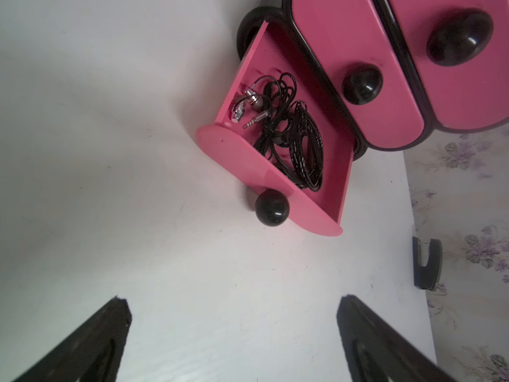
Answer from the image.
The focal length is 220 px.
(1) Give the distance from the end effector fingertips to the round black knob at (460, 37).
1: 7.7 inches 2: 13.1 inches
Solution: 1
